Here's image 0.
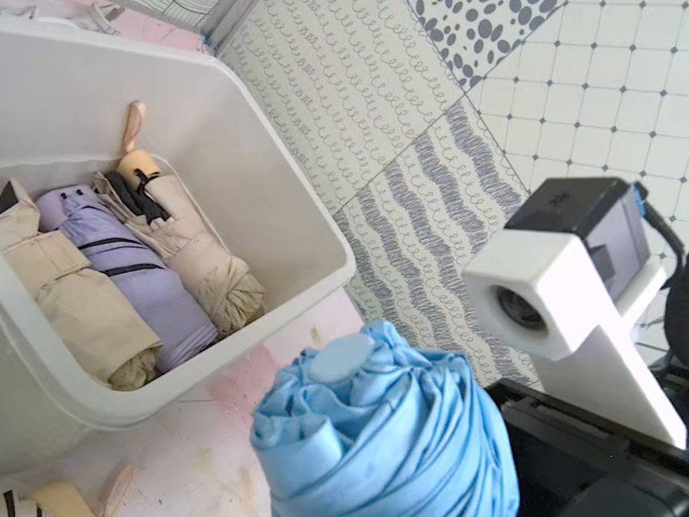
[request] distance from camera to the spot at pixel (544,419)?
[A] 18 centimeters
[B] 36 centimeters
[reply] [A] 18 centimeters
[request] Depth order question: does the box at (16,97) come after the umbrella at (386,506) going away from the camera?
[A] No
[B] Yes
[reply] [B] Yes
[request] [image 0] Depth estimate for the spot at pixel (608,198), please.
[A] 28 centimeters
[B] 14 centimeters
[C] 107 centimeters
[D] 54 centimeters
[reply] [B] 14 centimeters
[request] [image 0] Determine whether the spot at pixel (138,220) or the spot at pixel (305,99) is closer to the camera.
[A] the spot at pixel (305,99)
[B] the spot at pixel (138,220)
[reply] [B] the spot at pixel (138,220)
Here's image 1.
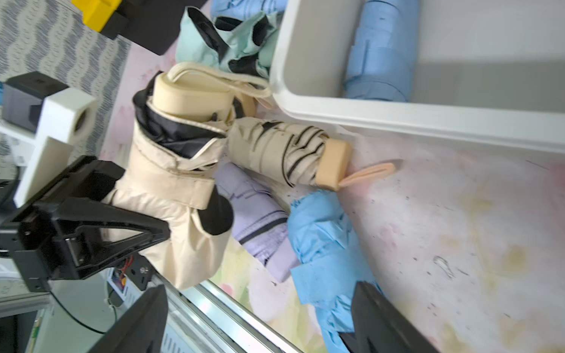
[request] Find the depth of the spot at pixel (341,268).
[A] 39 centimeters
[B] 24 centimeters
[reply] [B] 24 centimeters
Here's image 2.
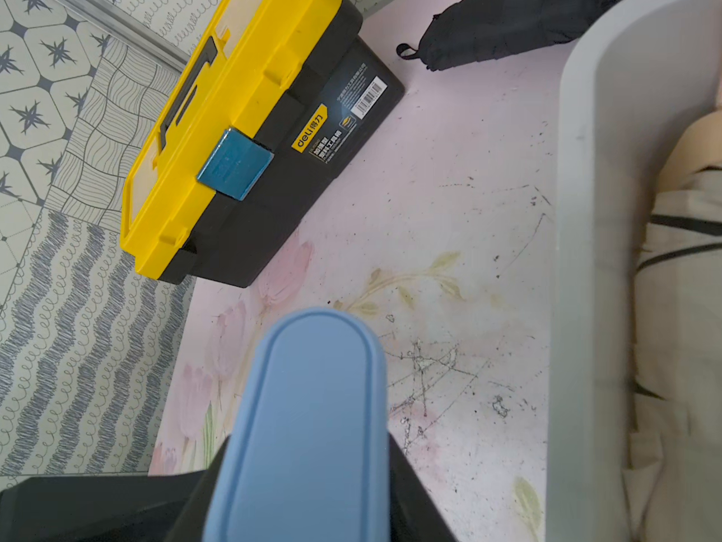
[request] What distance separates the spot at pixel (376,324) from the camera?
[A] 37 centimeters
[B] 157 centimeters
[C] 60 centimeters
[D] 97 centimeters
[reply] [A] 37 centimeters
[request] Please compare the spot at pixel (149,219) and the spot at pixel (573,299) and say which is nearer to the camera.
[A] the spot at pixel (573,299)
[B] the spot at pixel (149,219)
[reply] [A] the spot at pixel (573,299)
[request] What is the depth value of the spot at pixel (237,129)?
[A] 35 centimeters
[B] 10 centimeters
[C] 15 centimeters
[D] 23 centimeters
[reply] [A] 35 centimeters
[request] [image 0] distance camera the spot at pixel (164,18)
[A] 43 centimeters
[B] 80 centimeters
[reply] [B] 80 centimeters
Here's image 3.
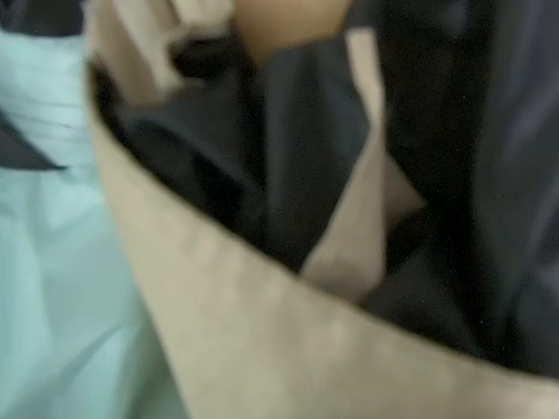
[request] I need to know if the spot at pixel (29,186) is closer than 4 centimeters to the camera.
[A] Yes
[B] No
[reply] [B] No
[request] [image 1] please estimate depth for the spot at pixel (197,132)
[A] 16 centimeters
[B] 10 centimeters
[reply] [A] 16 centimeters
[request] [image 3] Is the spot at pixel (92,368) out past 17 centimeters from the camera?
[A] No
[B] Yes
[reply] [A] No
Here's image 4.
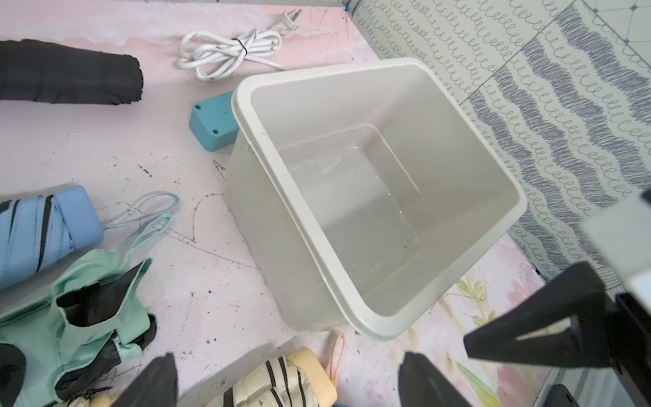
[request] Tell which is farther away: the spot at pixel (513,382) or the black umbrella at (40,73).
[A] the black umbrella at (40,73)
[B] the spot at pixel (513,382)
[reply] [B] the spot at pixel (513,382)
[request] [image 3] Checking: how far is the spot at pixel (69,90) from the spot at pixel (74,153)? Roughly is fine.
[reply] 1 centimeter
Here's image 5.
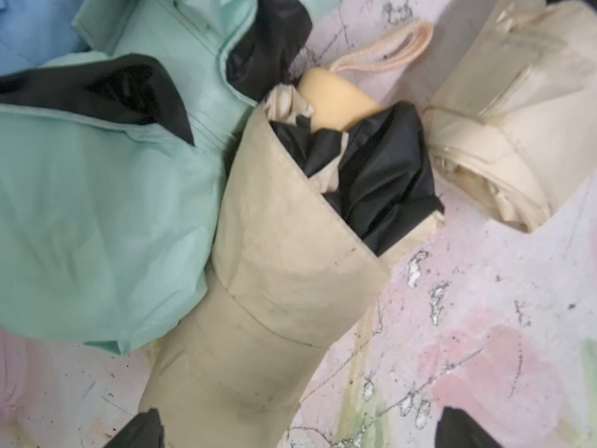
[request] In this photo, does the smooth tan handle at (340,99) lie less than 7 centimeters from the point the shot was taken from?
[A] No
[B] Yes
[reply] [A] No
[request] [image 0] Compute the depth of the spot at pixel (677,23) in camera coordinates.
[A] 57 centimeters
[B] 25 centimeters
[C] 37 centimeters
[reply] [A] 57 centimeters
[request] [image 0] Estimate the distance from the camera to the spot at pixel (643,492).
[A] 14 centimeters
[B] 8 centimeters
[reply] [A] 14 centimeters
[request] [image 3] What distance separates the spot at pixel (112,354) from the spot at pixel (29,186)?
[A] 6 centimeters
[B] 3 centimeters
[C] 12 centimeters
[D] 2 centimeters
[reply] [B] 3 centimeters
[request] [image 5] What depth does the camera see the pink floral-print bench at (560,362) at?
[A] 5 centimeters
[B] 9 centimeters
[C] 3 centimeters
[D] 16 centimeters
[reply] [D] 16 centimeters
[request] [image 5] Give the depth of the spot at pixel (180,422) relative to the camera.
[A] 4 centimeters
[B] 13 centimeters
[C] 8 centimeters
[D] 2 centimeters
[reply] [B] 13 centimeters
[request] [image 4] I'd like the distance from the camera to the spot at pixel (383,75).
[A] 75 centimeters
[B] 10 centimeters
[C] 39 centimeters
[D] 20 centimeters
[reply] [C] 39 centimeters
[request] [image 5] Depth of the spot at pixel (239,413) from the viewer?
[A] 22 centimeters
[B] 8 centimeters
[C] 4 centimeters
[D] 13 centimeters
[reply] [D] 13 centimeters
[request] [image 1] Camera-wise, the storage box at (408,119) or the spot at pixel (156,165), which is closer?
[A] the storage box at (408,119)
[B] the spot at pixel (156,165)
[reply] [A] the storage box at (408,119)
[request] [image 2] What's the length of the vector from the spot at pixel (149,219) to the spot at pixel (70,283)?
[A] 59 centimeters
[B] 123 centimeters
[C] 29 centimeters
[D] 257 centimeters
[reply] [C] 29 centimeters
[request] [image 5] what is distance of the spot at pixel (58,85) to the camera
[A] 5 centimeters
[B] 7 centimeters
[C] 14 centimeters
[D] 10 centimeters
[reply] [D] 10 centimeters
